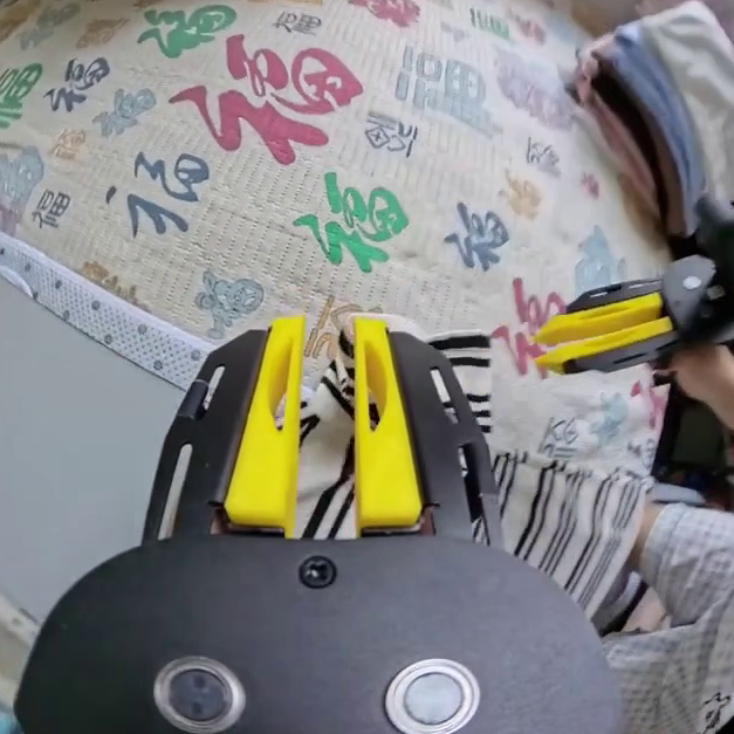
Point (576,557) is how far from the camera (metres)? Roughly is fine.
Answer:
0.37 m
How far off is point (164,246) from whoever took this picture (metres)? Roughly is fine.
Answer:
0.26 m
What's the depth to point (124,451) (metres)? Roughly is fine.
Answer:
0.25 m
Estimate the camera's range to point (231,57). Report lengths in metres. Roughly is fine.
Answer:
0.27 m
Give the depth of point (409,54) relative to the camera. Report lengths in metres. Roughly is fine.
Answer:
0.33 m
